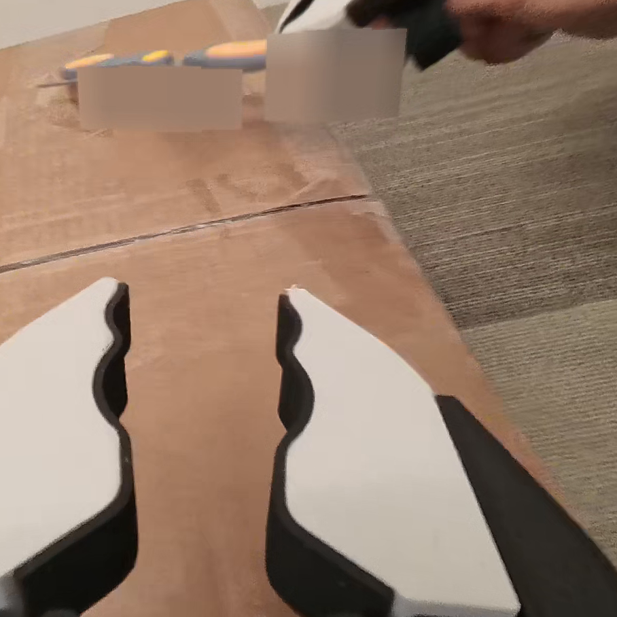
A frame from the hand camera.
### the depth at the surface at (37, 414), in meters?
0.078 meters from the camera.

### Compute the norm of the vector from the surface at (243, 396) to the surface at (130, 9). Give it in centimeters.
Around 118.8 centimeters.

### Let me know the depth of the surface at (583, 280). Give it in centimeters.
About 79.1 centimeters from the camera.

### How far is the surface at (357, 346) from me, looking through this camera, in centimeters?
That's 10.7 centimeters.

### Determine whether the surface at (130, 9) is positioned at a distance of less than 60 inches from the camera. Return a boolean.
true

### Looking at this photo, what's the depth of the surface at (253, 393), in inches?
Somewhere near 9.1 inches.

